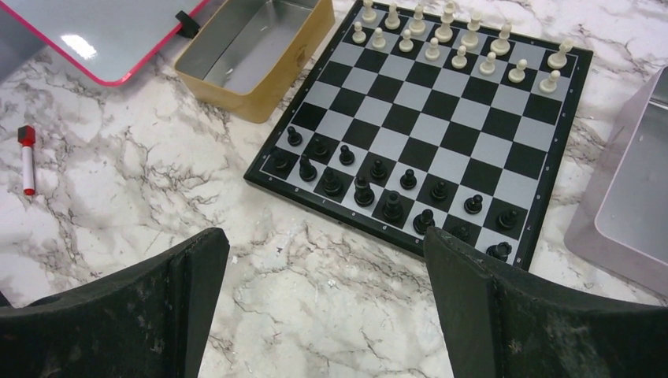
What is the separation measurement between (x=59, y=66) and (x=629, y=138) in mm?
704

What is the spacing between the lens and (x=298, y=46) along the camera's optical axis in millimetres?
398

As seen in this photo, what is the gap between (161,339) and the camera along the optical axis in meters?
0.094

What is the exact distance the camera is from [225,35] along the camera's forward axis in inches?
17.65

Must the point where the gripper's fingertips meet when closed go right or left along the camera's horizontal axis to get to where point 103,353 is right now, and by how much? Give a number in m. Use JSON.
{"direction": "left", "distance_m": 0.044}

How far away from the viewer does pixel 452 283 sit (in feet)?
0.370

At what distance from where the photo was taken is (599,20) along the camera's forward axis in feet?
1.308

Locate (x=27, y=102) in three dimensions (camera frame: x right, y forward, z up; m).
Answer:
(-0.435, 0.477, 0.125)

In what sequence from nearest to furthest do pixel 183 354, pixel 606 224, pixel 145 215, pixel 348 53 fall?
pixel 183 354 → pixel 606 224 → pixel 145 215 → pixel 348 53

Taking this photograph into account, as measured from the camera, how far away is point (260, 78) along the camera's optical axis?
433 mm

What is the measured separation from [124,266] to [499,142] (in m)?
0.405

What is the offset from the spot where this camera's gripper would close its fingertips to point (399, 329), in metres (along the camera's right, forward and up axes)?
(0.061, 0.147, -0.102)

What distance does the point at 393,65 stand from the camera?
1.285 feet

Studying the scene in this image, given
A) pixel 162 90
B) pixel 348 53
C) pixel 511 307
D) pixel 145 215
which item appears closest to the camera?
pixel 511 307

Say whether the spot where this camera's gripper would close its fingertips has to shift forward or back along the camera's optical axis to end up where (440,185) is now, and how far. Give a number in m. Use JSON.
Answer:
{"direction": "forward", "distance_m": 0.158}

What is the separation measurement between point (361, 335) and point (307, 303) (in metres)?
0.057

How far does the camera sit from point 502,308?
0.259 ft

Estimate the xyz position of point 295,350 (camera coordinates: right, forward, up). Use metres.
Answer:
(-0.036, 0.302, -0.141)

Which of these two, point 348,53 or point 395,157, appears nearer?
point 395,157

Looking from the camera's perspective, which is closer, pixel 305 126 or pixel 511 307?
pixel 511 307

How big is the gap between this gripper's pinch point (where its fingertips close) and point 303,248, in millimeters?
194

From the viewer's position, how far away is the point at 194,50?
415 millimetres

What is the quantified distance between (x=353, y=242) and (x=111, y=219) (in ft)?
0.902

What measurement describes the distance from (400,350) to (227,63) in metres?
0.397

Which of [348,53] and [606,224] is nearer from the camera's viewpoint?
[606,224]

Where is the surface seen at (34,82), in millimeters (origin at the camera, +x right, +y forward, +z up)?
(-440, 493, 159)

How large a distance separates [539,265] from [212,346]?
1.000ft
